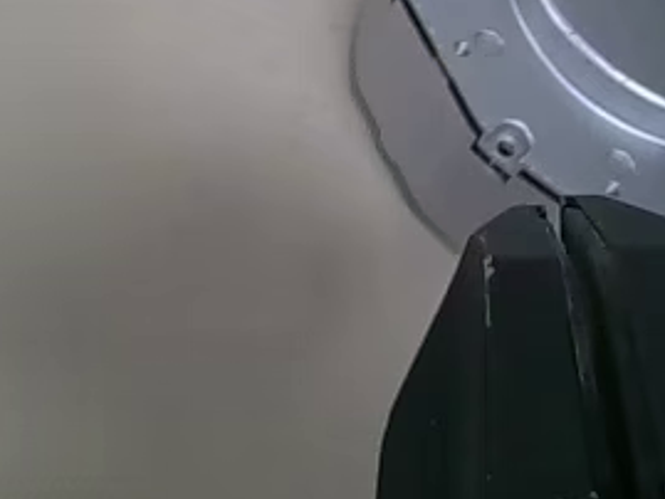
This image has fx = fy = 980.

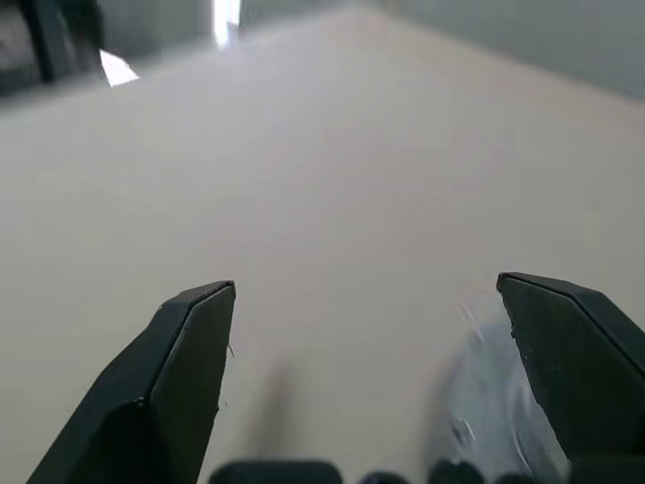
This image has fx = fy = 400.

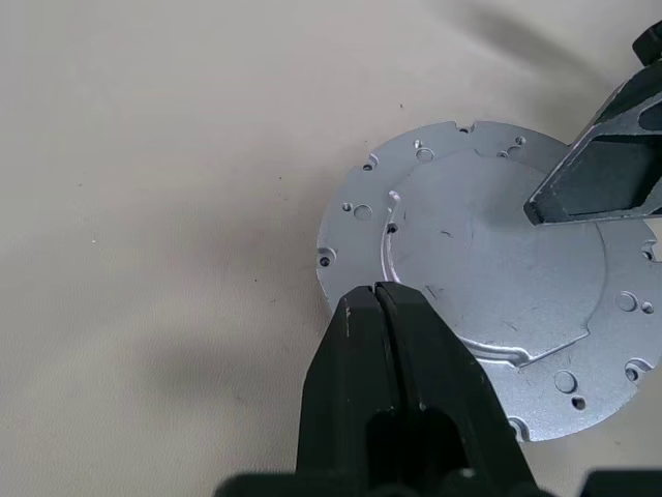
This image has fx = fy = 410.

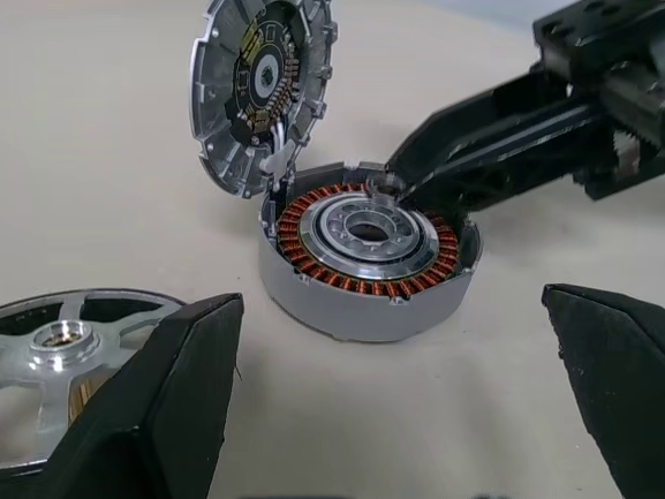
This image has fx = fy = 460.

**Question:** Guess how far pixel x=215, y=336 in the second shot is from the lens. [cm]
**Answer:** 9cm.

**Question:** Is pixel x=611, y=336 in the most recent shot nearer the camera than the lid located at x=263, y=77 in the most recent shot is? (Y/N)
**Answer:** Y.

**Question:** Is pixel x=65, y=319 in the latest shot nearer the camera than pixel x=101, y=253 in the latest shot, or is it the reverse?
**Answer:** Pixel x=65, y=319 in the latest shot.

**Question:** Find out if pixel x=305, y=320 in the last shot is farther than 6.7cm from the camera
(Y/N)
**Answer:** Y.

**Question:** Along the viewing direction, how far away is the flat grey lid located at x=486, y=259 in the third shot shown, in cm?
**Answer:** 12cm.

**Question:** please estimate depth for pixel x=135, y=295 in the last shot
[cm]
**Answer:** 14cm.

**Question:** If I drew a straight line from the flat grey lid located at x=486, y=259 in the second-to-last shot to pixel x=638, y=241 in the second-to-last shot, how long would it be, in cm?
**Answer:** 5cm.

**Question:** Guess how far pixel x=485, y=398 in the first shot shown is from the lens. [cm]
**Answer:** 7cm.

